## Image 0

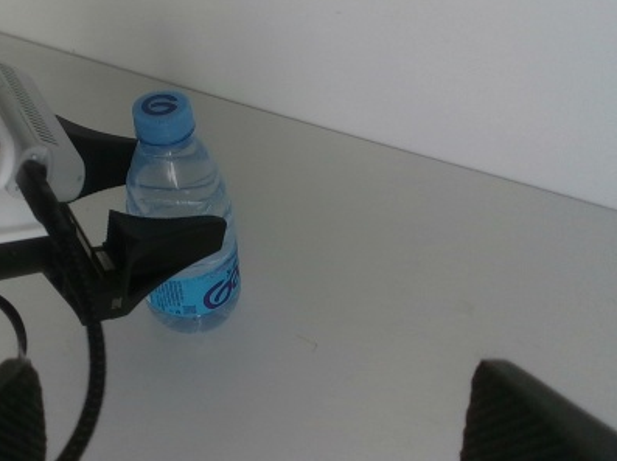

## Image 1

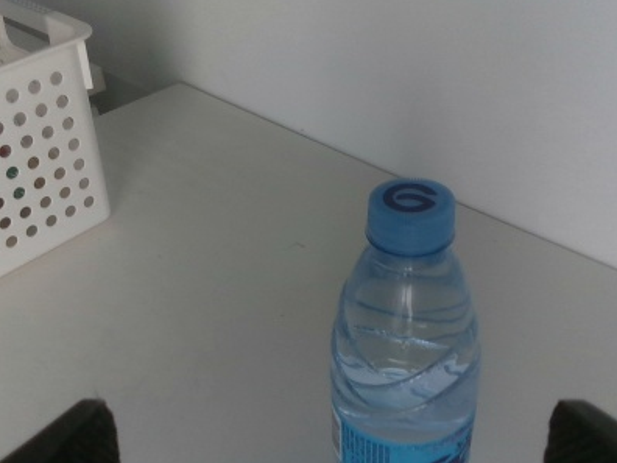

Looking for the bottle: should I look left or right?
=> Right.
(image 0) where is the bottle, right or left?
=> Left.
